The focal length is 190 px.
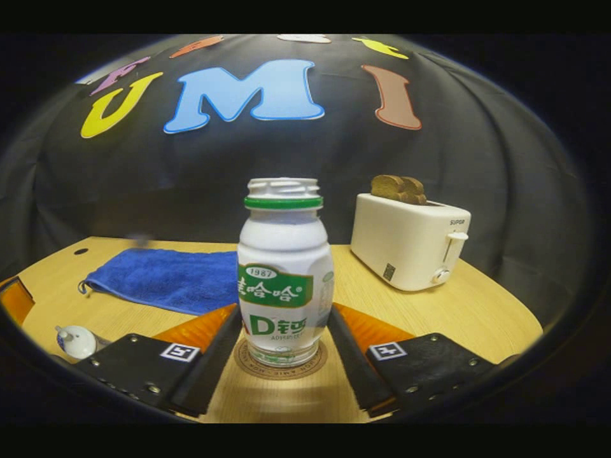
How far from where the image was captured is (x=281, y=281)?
0.310ft

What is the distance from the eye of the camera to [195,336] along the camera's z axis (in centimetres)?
7.6

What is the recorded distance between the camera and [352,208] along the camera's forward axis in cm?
44.5

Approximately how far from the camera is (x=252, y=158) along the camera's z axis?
0.377 meters

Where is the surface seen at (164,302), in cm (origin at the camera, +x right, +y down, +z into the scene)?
(-18.6, 11.1, 18.7)

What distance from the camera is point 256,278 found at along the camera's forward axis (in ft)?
0.315

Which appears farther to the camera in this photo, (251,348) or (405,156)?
(405,156)

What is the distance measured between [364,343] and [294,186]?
3.99 inches

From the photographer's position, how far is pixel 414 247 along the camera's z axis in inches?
9.88

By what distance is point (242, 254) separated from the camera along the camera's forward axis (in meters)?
0.101

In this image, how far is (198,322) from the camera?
0.093 meters

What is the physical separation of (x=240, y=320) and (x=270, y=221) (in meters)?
0.090

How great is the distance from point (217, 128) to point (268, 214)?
385 mm

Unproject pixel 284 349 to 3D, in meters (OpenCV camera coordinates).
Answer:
(-0.011, 0.096, 0.110)

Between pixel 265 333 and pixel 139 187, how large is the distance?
550mm

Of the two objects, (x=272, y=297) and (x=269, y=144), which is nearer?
(x=272, y=297)

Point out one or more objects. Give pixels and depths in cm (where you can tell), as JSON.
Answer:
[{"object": "water bottle", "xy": [284, 273]}, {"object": "plush blue towel", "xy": [168, 280]}, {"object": "wooden table", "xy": [468, 312]}, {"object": "round coaster", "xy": [280, 367], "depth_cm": 11.9}, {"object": "boxy white toaster", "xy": [410, 242], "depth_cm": 25.6}]

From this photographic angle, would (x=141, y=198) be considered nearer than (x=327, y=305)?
No
